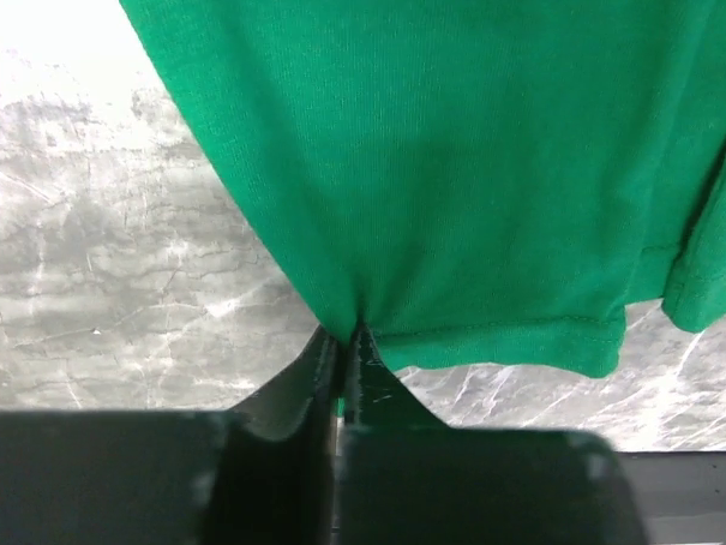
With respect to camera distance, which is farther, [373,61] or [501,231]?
[501,231]

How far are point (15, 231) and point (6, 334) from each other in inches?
1.76

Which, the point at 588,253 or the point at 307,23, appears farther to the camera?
the point at 588,253

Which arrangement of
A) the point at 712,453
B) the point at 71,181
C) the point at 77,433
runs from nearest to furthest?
the point at 77,433
the point at 71,181
the point at 712,453

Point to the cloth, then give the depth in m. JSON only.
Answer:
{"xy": [466, 165], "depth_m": 0.111}

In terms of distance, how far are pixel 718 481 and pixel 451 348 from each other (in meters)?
0.214

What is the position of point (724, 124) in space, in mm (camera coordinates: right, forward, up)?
(83, 107, 34)

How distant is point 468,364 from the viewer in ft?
0.518

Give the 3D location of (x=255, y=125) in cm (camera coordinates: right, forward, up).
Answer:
(-2.3, 10.1, 3.1)

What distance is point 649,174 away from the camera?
112 mm

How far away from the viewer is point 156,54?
9.0 centimetres

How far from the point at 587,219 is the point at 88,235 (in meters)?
0.131

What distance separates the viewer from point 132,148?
0.107m

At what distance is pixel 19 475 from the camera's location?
1.23 inches

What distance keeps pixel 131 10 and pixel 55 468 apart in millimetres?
85

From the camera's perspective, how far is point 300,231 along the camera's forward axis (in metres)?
0.120

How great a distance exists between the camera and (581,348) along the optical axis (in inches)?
5.95

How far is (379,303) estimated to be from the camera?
139 mm
